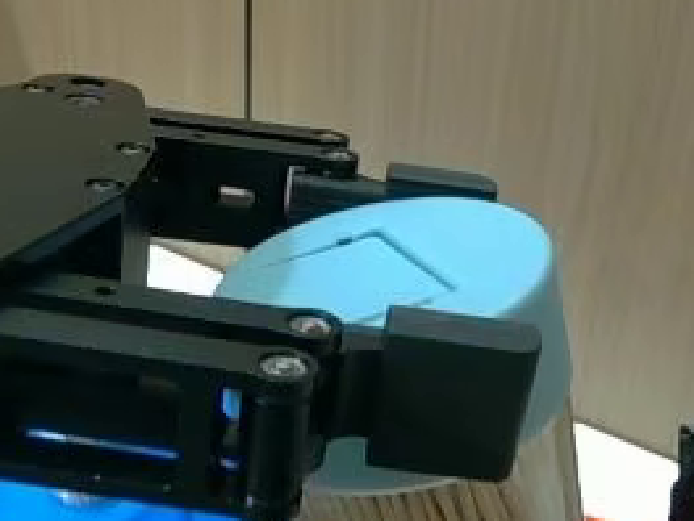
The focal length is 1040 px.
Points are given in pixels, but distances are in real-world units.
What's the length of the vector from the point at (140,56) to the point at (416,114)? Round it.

22cm.

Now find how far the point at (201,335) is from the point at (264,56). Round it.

55cm.

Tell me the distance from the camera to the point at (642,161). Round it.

53cm.

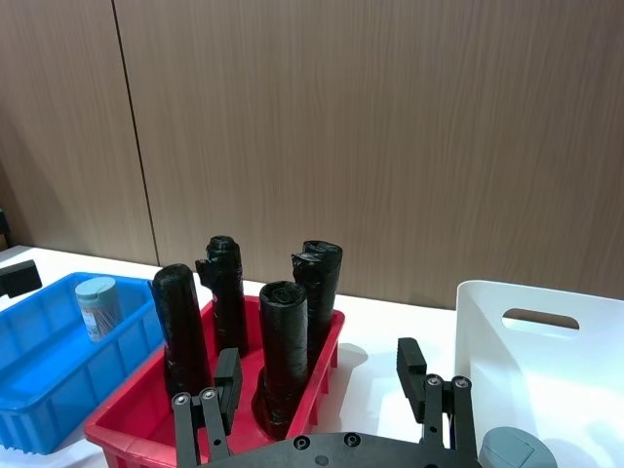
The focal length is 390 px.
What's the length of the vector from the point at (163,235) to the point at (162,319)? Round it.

40cm.

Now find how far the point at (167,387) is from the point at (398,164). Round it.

41cm.

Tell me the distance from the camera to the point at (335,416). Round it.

42cm.

